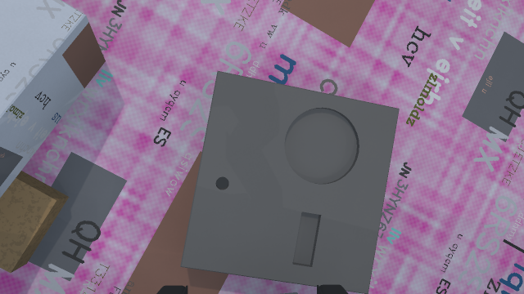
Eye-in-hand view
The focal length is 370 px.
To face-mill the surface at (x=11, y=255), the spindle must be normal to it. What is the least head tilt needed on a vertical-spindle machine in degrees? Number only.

0

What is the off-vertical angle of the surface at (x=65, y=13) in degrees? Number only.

78

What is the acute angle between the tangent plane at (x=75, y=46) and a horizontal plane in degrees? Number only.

90

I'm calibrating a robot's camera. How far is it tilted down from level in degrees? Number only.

83

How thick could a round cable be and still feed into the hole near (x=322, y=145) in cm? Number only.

4

